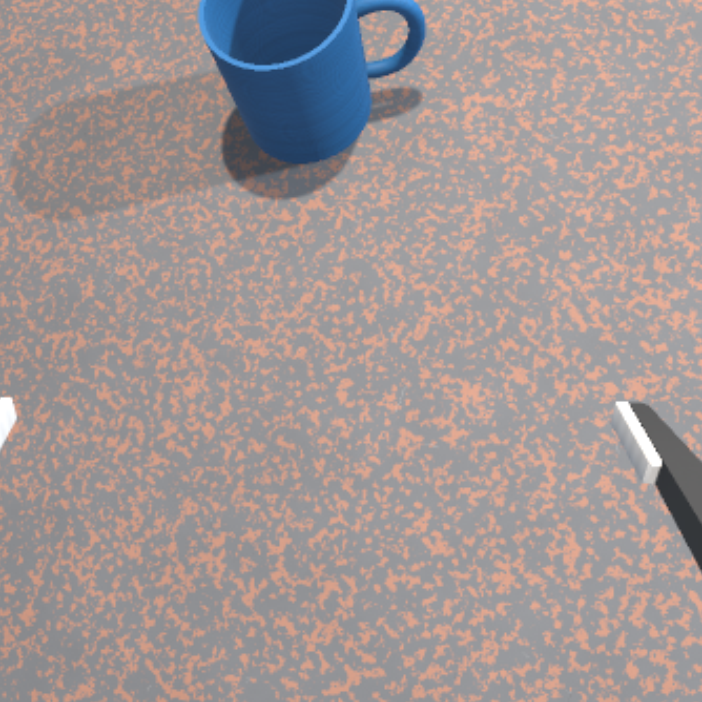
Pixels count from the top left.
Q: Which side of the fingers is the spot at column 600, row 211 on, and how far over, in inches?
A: Right by 6.5 in.
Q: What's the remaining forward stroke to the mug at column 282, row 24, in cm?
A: About 38.5 cm.
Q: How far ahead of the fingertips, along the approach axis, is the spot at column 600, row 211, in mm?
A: About 291 mm.
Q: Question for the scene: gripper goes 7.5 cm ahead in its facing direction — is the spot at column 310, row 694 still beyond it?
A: Yes.
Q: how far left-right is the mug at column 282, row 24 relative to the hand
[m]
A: Left by 0.020 m.
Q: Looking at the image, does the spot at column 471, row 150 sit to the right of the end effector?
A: Yes.
